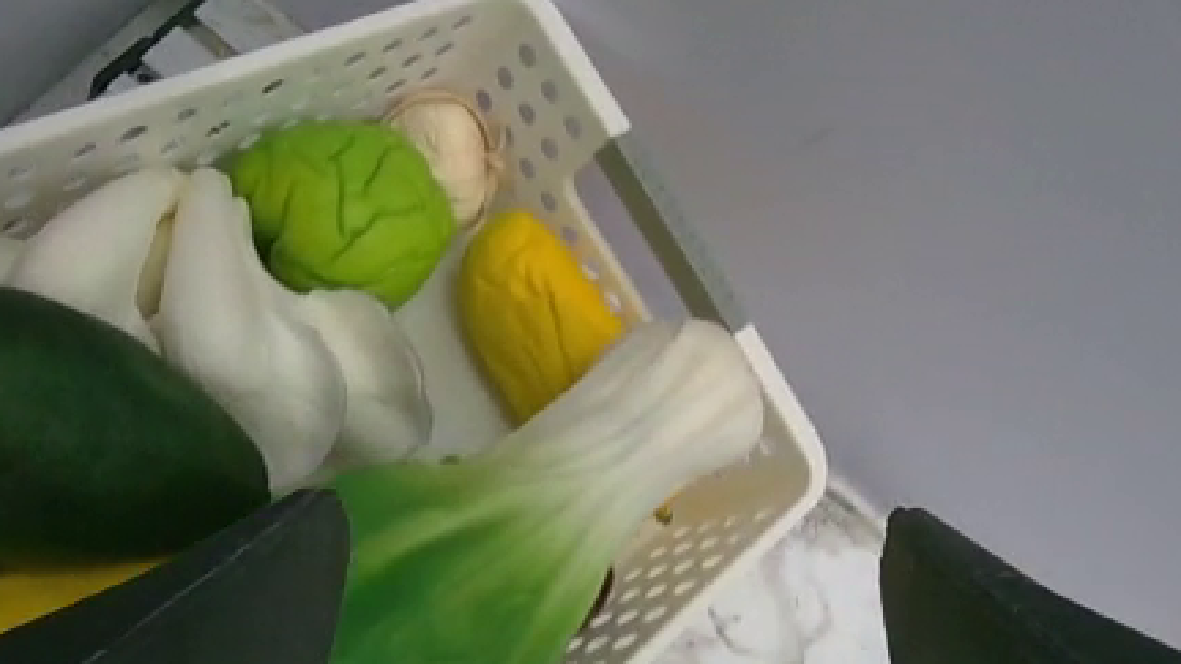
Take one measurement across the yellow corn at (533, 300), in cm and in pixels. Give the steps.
Actual size ≈ 5.2 cm
Edge pixels: (470, 354), (579, 262)
Size in pixels = sqrt((579 - 470)^2 + (354 - 262)^2) = 143 px
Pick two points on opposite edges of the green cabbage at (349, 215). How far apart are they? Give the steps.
Actual size ≈ 6.2 cm
Edge pixels: (308, 121), (390, 306)
Size in pixels = sqrt((390 - 308)^2 + (306 - 121)^2) = 202 px
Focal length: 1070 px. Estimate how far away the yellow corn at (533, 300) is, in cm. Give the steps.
Depth = focal length * actual size / size in pixels = 1070 * 5.2 / 143 = 38.9 cm
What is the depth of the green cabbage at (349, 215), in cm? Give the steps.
Depth = focal length * actual size / size in pixels = 1070 * 6.2 / 202 = 32.8 cm
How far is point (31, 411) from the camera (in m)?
0.22
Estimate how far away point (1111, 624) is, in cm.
9.9
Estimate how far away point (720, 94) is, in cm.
36.3
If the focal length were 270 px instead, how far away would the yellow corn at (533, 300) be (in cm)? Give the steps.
Depth = focal length * actual size / size in pixels = 270 * 5.2 / 143 = 9.8 cm
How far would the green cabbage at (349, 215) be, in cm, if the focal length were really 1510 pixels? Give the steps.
Depth = focal length * actual size / size in pixels = 1510 * 6.2 / 202 = 46.3 cm
